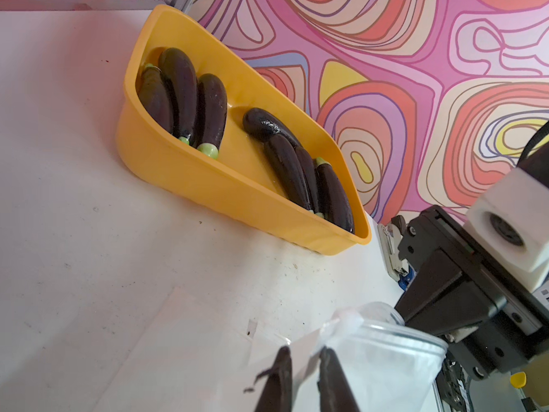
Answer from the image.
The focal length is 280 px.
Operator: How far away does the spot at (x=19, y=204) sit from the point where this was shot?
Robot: I'd estimate 8.1 in.
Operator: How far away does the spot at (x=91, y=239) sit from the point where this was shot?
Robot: I'd estimate 8.7 in.
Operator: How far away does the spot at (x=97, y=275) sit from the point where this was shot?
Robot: I'd estimate 8.3 in.
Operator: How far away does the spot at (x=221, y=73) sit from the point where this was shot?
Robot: I'd estimate 16.7 in.
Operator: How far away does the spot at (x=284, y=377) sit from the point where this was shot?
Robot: I'd estimate 3.1 in.
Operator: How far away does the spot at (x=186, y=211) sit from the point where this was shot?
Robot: I'd estimate 11.6 in.
